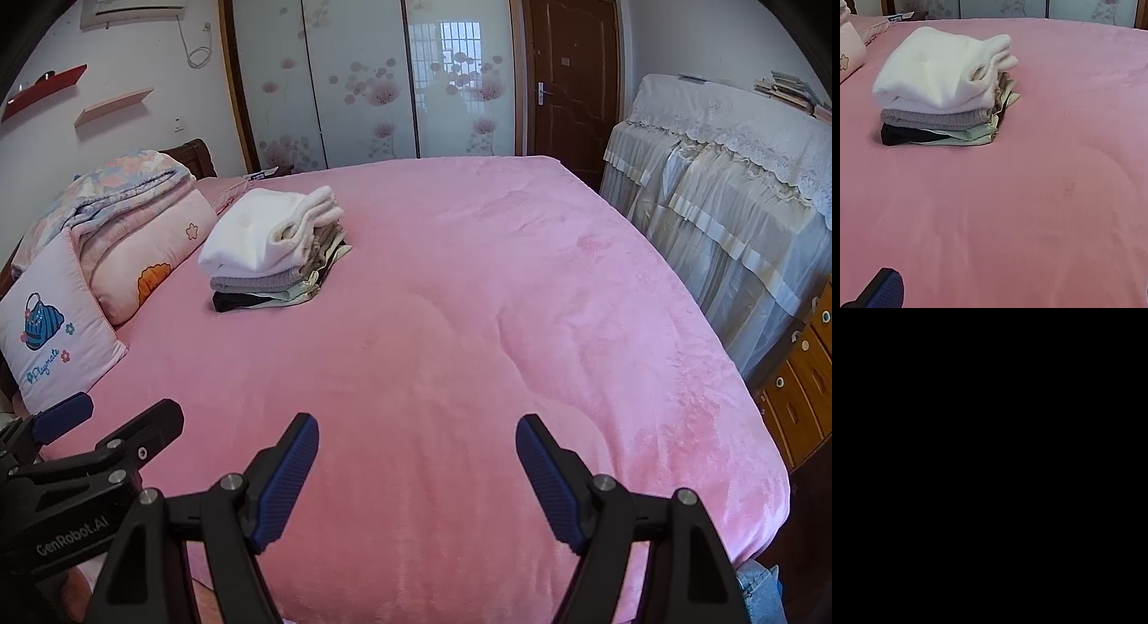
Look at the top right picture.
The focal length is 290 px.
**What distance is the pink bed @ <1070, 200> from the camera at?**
Roughly 46.7 cm.

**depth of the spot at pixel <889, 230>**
Roughly 43.9 cm.

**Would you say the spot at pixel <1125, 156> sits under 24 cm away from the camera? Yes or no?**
No.

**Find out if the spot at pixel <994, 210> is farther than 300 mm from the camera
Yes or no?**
Yes.

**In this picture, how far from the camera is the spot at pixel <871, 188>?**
Roughly 52.3 cm.

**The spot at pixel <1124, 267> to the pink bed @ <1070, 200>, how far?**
Roughly 14.8 cm.

